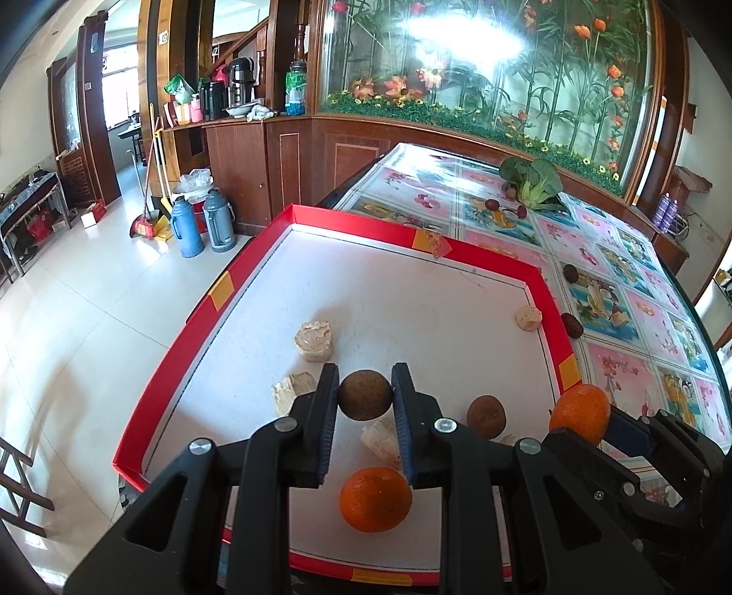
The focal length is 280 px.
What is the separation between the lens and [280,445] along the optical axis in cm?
7.0

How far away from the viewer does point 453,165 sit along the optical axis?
552mm

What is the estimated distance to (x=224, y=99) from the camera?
1122 mm

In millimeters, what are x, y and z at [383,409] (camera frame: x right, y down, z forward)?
(8, 44, 109)

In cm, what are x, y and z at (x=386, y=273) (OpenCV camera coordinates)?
(2.0, -2.5, 24.5)

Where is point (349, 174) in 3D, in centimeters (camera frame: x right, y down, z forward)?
(-7.2, -66.3, 135.8)

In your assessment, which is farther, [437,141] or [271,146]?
[271,146]

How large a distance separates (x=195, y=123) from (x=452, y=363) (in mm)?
1735

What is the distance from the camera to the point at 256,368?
0.531 feet

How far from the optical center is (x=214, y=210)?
131.5 centimetres

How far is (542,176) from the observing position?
0.408 meters

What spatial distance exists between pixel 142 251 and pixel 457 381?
2.030 meters

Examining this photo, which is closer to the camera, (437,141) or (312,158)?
(437,141)

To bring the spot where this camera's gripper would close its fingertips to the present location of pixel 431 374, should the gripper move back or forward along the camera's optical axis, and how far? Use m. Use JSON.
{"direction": "forward", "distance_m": 0.047}

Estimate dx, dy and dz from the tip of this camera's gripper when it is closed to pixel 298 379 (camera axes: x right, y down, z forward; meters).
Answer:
(-0.032, 0.004, 0.004)

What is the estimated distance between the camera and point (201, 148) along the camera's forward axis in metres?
1.541

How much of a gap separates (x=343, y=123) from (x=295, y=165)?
346 mm

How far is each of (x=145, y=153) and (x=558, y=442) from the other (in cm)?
239.3

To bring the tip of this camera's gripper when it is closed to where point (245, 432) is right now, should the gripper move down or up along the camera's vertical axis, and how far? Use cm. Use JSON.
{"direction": "down", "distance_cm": 3.6}

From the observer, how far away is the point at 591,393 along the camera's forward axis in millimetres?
92

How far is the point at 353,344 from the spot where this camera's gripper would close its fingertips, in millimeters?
55

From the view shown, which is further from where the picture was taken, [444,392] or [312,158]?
[312,158]

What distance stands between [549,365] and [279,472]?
0.714ft

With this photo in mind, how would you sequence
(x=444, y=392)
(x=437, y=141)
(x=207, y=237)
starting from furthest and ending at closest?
1. (x=207, y=237)
2. (x=437, y=141)
3. (x=444, y=392)

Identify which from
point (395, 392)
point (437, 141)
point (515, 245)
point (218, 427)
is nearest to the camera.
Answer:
point (395, 392)

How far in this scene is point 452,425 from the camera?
77mm

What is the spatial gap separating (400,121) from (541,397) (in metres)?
1.337
